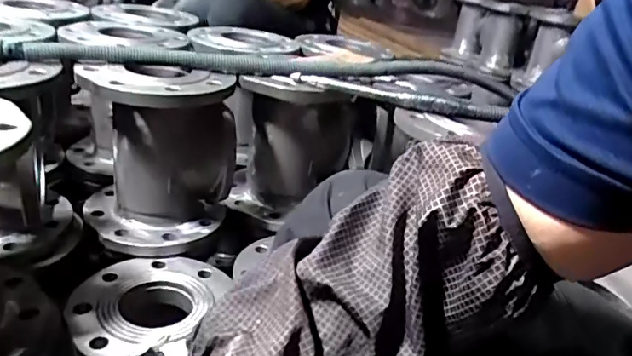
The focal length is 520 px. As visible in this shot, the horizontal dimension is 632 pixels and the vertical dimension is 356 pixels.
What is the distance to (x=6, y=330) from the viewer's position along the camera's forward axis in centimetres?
51.3

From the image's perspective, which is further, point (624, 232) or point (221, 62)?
point (221, 62)

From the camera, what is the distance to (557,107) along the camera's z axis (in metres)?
0.23

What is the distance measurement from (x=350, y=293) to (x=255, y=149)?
1.774 feet

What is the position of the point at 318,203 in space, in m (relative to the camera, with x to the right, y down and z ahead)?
(0.002, 0.020, 0.417)

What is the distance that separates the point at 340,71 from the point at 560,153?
1.797ft

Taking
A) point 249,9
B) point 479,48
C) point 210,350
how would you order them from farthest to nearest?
point 479,48, point 249,9, point 210,350

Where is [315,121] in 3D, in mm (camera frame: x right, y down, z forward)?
(-1, -83, 765)

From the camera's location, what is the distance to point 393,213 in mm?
287

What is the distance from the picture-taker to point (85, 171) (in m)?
0.87

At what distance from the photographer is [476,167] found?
0.26 metres

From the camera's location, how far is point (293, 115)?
74.6cm

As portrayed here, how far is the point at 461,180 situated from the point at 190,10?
1.01m

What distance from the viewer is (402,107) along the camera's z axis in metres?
0.65

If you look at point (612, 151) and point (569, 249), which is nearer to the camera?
point (612, 151)

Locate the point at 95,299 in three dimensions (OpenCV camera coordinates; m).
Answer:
(-0.255, 0.141, 0.605)

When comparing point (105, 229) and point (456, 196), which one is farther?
point (105, 229)

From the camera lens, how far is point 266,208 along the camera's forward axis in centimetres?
81.3

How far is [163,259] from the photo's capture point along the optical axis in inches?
27.11

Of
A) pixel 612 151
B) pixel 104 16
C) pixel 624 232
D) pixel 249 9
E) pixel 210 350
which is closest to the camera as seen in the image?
pixel 612 151

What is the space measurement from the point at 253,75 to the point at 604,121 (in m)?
0.54

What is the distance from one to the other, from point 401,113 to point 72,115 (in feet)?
2.34

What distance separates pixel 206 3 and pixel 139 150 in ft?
1.96
